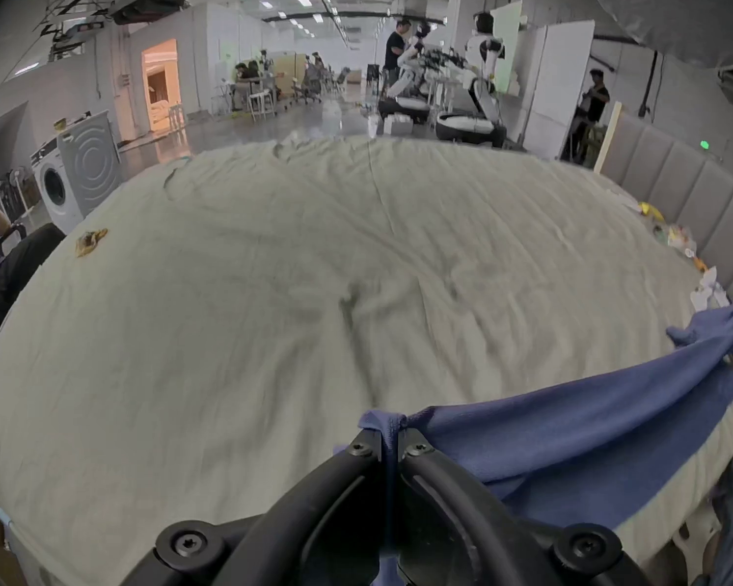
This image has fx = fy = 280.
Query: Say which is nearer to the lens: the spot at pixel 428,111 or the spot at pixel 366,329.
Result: the spot at pixel 366,329
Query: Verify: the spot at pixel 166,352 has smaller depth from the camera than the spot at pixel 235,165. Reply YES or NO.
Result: YES
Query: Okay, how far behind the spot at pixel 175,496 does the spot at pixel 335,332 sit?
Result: 12 cm
